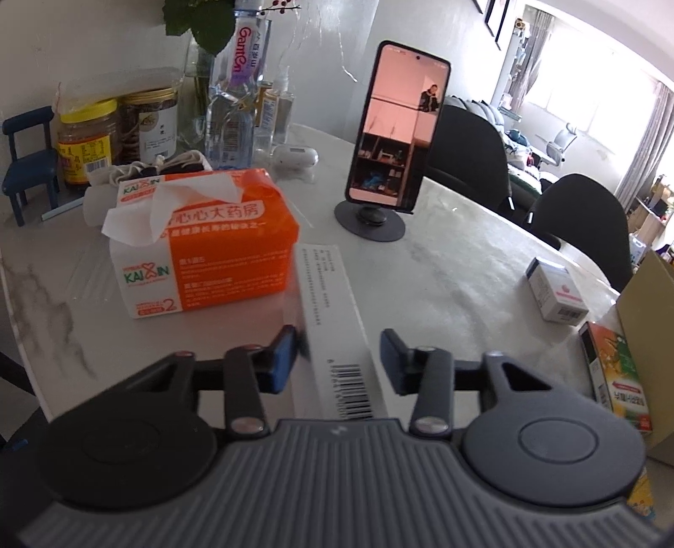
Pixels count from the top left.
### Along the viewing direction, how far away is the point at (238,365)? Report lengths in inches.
3.4

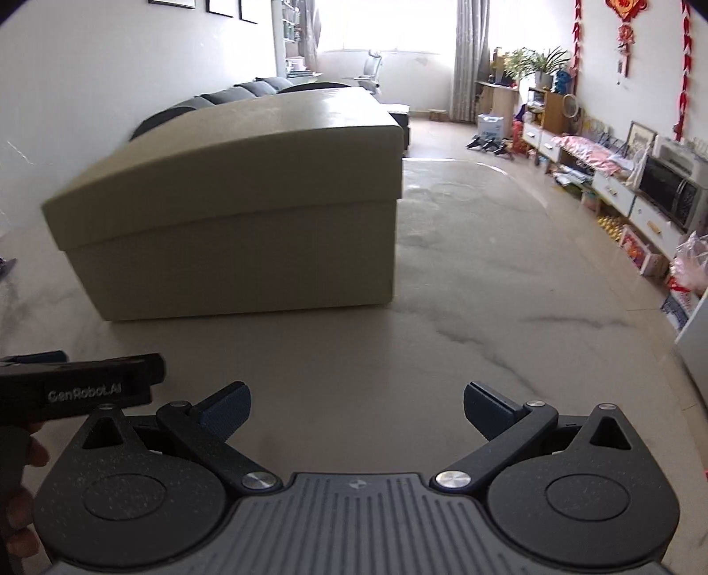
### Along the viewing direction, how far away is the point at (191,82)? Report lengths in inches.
56.0

